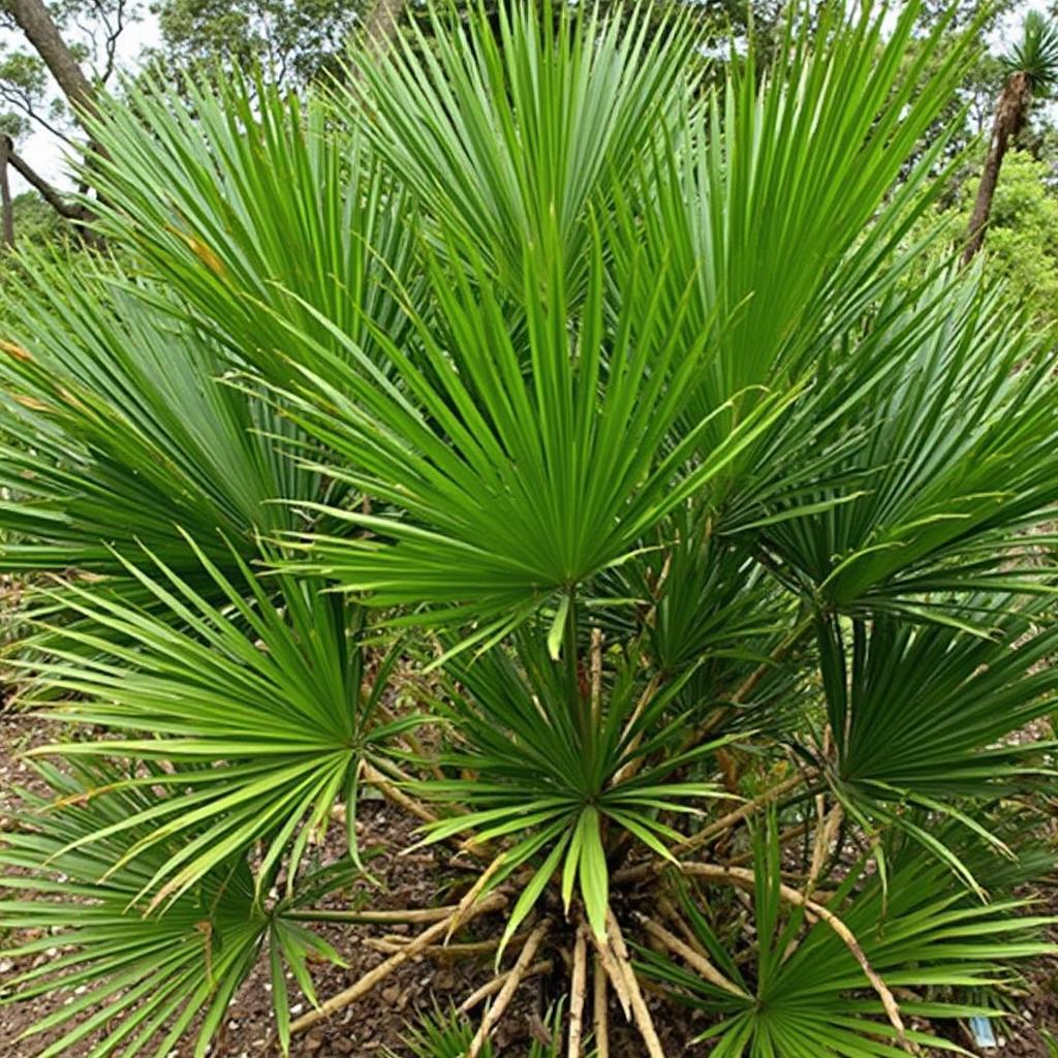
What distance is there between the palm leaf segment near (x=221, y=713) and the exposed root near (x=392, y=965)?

around 55 cm

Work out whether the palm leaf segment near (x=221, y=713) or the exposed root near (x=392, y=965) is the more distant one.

the exposed root

